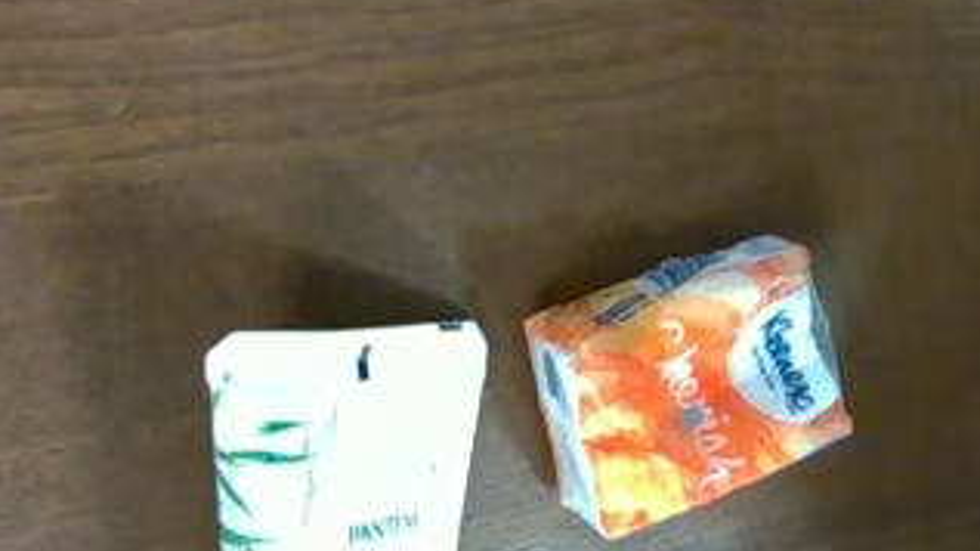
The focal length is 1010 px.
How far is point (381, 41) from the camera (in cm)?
22.5
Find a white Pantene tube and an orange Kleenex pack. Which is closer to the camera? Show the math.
White Pantene tube: pixel (344, 407), depth ≈ 20.7 cm
Orange Kleenex pack: pixel (687, 373), depth ≈ 23.5 cm
Comparison: 20.7 < 23.5
Answer: white Pantene tube
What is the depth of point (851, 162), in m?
0.273
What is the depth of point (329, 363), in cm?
20.6
